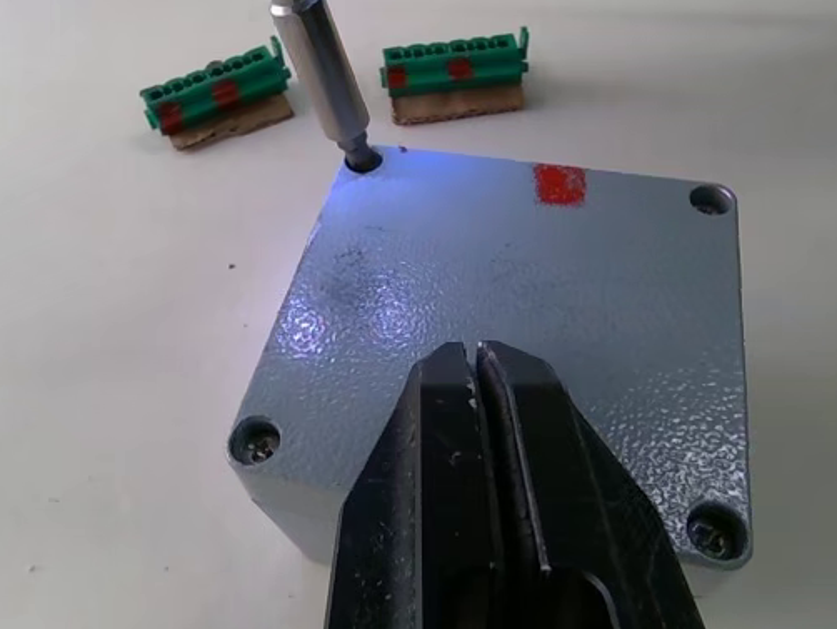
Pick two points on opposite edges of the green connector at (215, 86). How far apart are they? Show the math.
Real span ≈ 1.5 cm
Edges: (207, 65), (225, 110)
Span in the image = √((225 - 207)² + (110 - 65)²) = 48 px
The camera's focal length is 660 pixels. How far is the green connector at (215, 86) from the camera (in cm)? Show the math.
Distance from the camera = focal length × real span / span in the image = 660 × 1.5 / 48 = 20.6 cm
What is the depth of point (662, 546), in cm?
6.3
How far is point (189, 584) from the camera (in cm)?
14.7
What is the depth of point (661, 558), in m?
0.062
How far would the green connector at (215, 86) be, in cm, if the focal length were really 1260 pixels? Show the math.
Distance from the camera = focal length × real span / span in the image = 1260 × 1.5 / 48 = 39.4 cm
